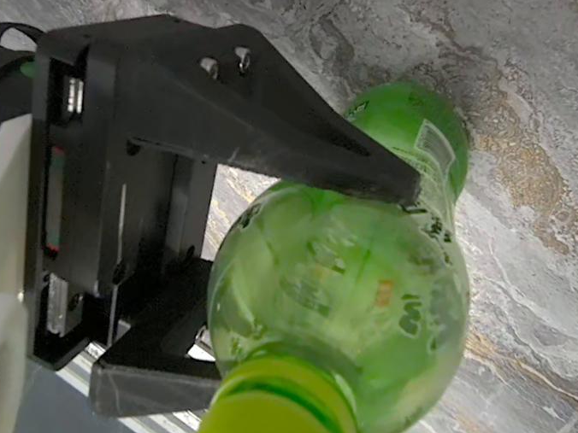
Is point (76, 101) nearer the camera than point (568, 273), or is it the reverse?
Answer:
point (76, 101)
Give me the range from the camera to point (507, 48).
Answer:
roughly 26.8 cm
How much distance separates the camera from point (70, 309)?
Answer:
roughly 18.7 cm
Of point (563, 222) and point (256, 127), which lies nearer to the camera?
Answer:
point (256, 127)
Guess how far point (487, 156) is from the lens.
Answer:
roughly 28.8 cm
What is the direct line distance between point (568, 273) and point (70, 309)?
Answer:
roughly 23.9 cm
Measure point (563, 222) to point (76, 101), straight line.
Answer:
roughly 23.9 cm
